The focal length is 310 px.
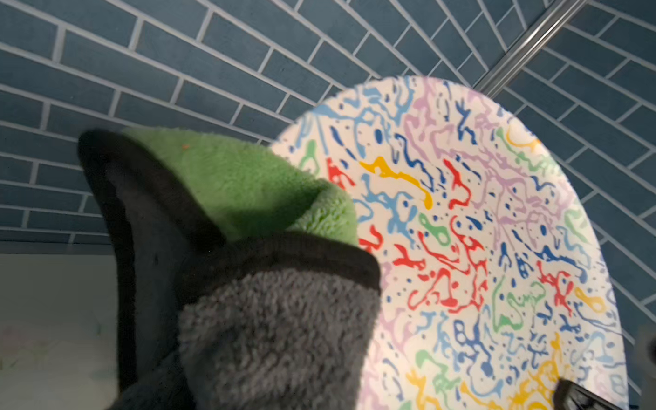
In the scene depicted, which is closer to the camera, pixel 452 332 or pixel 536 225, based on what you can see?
pixel 452 332

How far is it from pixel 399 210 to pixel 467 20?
20.07 inches

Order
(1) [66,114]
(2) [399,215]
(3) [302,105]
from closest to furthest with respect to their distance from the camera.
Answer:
(2) [399,215], (1) [66,114], (3) [302,105]

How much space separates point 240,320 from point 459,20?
590 mm

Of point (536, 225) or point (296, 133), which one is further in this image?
point (536, 225)

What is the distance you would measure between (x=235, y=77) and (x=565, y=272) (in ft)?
1.20

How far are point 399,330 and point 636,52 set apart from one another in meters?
0.73

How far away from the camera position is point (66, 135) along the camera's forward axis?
1.028 feet

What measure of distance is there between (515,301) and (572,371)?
0.06 m

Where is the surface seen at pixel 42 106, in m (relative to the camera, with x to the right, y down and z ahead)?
(-0.297, -0.096, 0.280)

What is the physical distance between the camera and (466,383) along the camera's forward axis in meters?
0.16

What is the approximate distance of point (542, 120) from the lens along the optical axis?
2.233ft

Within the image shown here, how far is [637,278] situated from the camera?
0.58m

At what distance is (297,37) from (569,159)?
546 mm

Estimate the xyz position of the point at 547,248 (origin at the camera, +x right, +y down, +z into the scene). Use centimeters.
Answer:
(12.7, 2.4, 21.0)

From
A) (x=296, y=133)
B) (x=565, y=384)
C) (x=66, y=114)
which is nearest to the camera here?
(x=296, y=133)

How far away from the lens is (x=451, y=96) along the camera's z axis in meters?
0.17

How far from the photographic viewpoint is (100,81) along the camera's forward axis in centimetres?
29.7

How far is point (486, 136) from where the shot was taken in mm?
184

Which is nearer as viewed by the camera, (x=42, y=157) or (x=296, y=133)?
(x=296, y=133)

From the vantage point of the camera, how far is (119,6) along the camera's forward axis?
26.5 centimetres

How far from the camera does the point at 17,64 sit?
9.67 inches

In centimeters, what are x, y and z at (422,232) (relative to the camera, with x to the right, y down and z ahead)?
(4.2, 1.2, 15.4)
